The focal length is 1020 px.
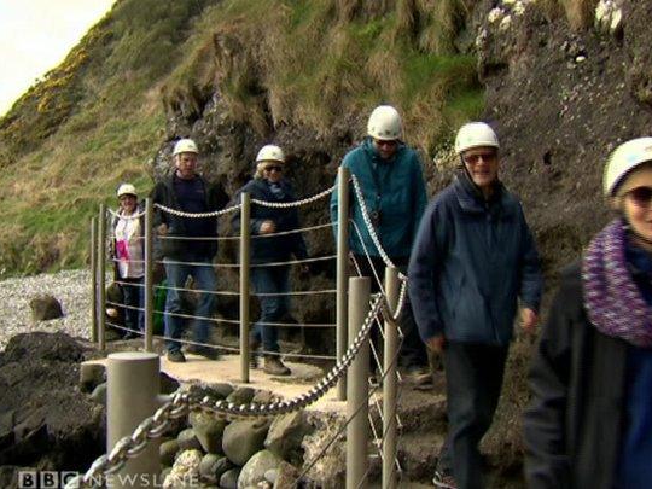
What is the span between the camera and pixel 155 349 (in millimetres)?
10225

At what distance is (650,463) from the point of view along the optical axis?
2745mm

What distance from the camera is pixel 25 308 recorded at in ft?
63.7

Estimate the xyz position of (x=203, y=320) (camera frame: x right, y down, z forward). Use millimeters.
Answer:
(-1124, 697, 9392)

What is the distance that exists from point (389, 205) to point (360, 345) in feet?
8.10

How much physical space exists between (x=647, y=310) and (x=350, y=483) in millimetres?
2604

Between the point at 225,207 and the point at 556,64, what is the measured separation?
492 centimetres

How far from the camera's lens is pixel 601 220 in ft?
21.2

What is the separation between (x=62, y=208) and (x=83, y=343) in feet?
61.8

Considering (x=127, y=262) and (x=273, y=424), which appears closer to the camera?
(x=273, y=424)

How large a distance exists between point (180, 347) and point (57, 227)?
19.3m

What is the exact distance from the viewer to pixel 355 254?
7284mm

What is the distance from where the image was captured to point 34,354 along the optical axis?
36.6ft

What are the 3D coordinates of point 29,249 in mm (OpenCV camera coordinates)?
(-7865, 128, 27222)

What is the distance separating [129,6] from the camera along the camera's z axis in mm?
42600

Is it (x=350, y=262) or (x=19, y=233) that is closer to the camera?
(x=350, y=262)

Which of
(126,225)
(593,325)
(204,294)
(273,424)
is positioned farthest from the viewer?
(126,225)

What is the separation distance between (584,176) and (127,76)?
114 feet

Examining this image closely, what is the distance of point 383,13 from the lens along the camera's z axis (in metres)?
10.3

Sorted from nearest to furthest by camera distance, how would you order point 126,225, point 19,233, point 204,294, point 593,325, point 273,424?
point 593,325 < point 273,424 < point 204,294 < point 126,225 < point 19,233

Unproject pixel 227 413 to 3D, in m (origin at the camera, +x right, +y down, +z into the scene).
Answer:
(-0.31, 0.53, 3.21)

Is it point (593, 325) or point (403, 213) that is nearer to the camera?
point (593, 325)

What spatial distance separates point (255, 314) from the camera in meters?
10.7
